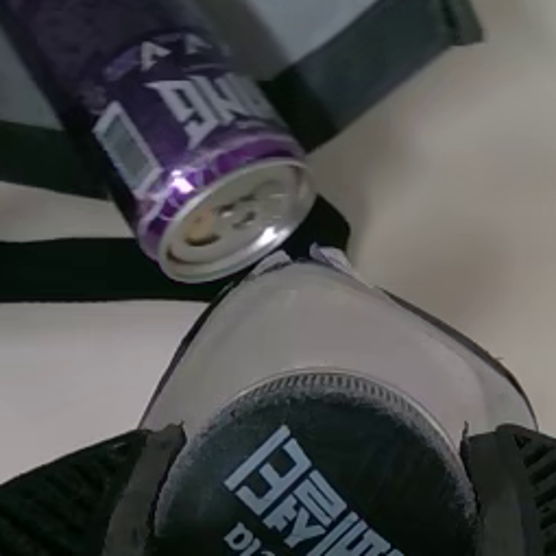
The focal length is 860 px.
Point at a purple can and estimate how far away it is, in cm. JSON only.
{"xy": [208, 175], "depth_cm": 24.9}
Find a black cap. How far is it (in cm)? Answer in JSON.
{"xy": [315, 515], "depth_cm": 9.6}
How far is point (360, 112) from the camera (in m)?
0.288
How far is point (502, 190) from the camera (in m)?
0.334
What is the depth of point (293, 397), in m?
0.095
